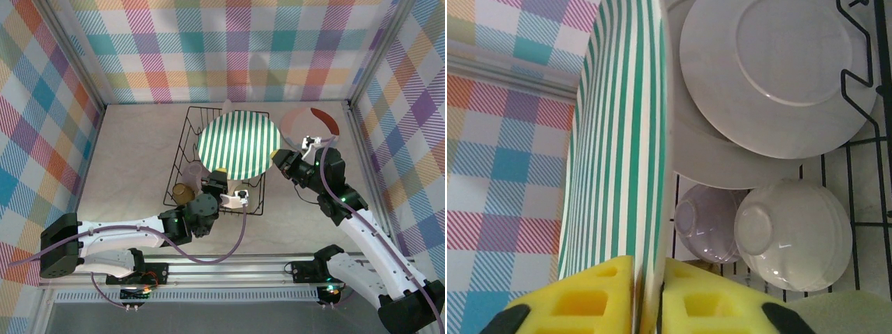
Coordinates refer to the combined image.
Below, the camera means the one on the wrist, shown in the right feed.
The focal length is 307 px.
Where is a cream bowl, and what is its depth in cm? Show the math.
Position in the image: (791, 237)
Endpoints: (793, 179), (793, 290)
Size in the image = 290 − 179 = 111 px
Real size ≈ 10.2 cm
Depth = focal length × real size ÷ size in the image = 307 × 10.2 ÷ 111 = 28.2 cm
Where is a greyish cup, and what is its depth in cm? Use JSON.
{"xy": [702, 222], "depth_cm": 37.3}
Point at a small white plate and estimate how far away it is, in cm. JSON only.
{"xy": [776, 55], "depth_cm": 27.1}
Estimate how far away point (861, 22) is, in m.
0.31
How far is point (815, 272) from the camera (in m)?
0.26
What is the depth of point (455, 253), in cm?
68.5
